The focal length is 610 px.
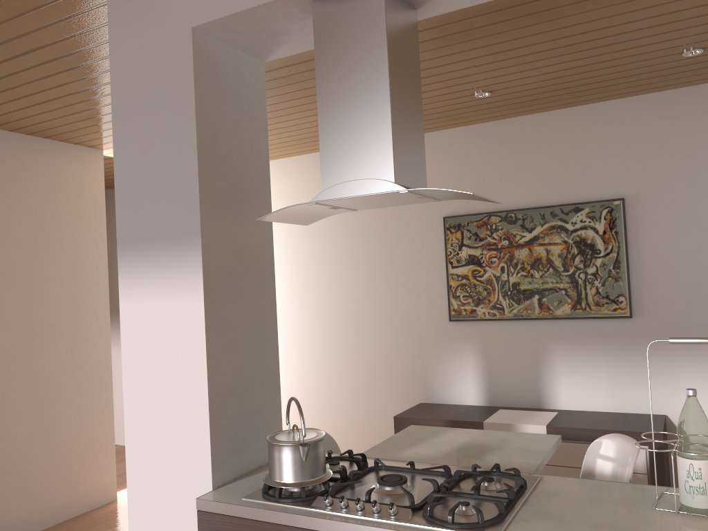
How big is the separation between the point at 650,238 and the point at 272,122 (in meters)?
2.65

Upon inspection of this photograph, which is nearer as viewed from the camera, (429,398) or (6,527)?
(6,527)

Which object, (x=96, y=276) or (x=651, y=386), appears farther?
(x=96, y=276)

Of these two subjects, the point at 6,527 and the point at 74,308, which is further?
the point at 74,308

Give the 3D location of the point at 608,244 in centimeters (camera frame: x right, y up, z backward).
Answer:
(172, 14, -413)

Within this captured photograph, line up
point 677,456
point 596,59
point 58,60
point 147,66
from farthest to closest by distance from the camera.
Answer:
1. point 596,59
2. point 58,60
3. point 147,66
4. point 677,456

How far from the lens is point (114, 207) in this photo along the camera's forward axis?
6.48 m

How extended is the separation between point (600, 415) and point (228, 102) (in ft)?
10.4

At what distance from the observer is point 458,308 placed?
4.64 m

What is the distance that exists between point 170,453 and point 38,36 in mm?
1897

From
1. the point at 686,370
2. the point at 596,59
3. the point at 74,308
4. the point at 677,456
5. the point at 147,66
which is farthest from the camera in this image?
the point at 74,308

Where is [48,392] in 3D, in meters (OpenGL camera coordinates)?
(-2.12, -0.88, -4.25)

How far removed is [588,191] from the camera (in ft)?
13.8

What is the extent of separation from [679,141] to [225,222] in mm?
3192

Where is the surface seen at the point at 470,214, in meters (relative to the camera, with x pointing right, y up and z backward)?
(0.87, 0.38, -4.59)

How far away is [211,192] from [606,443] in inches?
77.9

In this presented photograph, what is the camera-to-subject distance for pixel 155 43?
2.12 meters

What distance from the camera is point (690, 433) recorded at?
1.58 metres

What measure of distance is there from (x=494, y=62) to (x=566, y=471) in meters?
2.46

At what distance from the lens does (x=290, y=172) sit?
5.40 meters

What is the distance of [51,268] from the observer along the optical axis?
4.33m

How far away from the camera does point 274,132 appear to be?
4521 mm

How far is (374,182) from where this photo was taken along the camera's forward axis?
1784 millimetres
